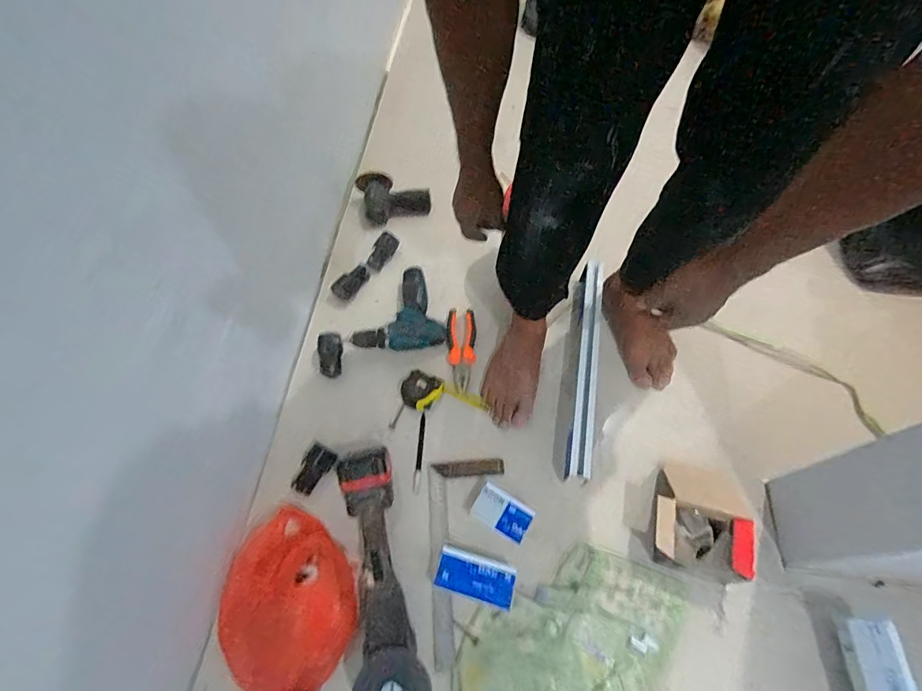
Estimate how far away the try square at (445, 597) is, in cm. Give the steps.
Opposite edges: (447, 461), (447, 671)
Real span ≈ 34.0 cm
Span in pixels = 671 − 461 = 210 px
Focal length ≈ 460 px
Distance = focal length × real span ÷ span in pixels = 460 × 34.0 ÷ 210 = 74.5 cm
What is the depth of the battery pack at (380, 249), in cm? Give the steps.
Opposite edges: (393, 235), (370, 269)
Real span ≈ 9.3 cm
Span in pixels = √((393 − 370)² + (269 − 235)²) = 41 px
Distance = focal length × real span ÷ span in pixels = 460 × 9.3 ÷ 41 = 104.3 cm
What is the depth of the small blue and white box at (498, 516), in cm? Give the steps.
Opposite edges: (477, 494), (528, 530)
Real span ≈ 10.3 cm
Span in pixels = √((528 − 477)² + (530 − 494)²) = 62 px
Distance = focal length × real span ÷ span in pixels = 460 × 10.3 ÷ 62 = 76.4 cm
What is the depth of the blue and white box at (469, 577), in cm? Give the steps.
Opposite edges: (437, 564), (514, 591)
Real span ≈ 12.5 cm
Span in pixels = √((514 − 437)² + (591 − 564)²) = 82 px
Distance = focal length × real span ÷ span in pixels = 460 × 12.5 ÷ 82 = 70.1 cm
